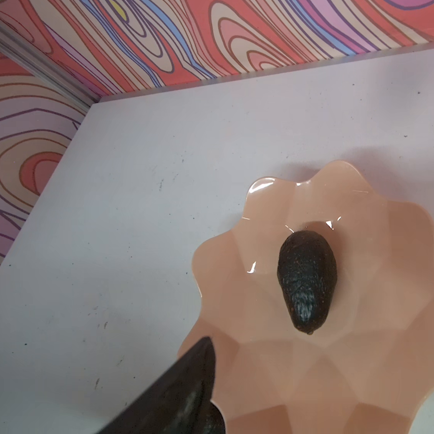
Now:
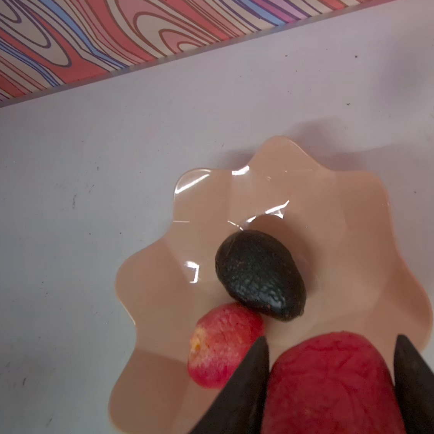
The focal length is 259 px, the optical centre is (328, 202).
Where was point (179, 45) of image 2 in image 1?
[260, 64]
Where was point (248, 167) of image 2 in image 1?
[310, 181]
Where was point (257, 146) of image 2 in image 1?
[319, 164]
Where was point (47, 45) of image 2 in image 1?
[160, 55]
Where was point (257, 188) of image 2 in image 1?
[315, 200]
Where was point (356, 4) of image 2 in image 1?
[425, 42]
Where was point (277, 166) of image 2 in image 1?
[336, 185]
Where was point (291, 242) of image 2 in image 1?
[337, 253]
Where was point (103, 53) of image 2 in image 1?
[199, 65]
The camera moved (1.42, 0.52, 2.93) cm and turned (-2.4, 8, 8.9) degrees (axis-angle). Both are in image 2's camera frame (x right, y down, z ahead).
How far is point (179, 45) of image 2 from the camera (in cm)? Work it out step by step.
In image 1: (260, 64)
Lens distortion: small, but non-square pixels can throw off triangulation
Depth ≈ 43.0 cm
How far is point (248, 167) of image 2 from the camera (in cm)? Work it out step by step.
In image 1: (310, 181)
Lens distortion: small
Corrected for the turn = (310, 181) rotated by (2.4, -8, -8.9) degrees = (269, 175)
Shift in x = 269 - 248 = 21 px
Pixels from centre = 269 - 328 = -59 px
Depth = (focal length · move right - pixels from centre · move ahead) / shift = (259 · 1.42 - (-59) · 2.93) / 21 = (367.78 - (-172.87)) / 21 = 540.65 / 21 = 25.7 cm
